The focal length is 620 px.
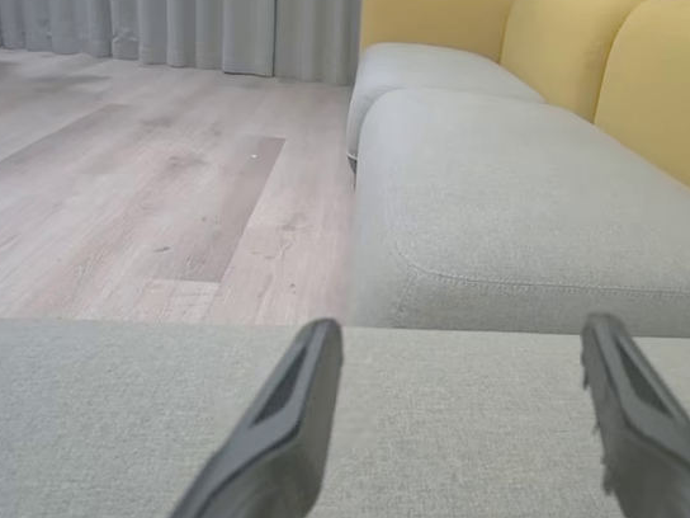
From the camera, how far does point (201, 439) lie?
1.085 feet

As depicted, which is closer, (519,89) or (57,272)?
(57,272)

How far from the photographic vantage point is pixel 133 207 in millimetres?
1665

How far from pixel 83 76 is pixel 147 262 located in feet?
7.102

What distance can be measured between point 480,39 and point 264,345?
2.593 meters

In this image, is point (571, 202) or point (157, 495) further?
point (571, 202)

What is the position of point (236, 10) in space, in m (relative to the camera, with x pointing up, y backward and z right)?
(1.368, -3.619, -0.580)

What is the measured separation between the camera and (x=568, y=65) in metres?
1.775

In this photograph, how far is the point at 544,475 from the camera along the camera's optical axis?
0.301 meters

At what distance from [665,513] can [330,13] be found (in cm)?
381.2

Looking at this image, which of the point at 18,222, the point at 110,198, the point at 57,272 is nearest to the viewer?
the point at 57,272

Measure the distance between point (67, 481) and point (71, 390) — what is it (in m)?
0.081

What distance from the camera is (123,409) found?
356mm

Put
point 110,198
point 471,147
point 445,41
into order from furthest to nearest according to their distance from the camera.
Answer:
point 445,41, point 110,198, point 471,147

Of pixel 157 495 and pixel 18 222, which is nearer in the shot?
pixel 157 495

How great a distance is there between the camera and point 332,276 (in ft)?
4.536

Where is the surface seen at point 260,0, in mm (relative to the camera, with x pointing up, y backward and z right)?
(1423, -3597, -449)

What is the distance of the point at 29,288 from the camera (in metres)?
1.252

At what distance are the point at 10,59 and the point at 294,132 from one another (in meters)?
1.757

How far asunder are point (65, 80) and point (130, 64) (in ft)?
1.906

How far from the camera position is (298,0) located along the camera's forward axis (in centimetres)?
358.9

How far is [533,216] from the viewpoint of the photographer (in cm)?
73.4

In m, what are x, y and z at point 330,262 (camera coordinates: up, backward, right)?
(-0.008, -1.444, -0.029)
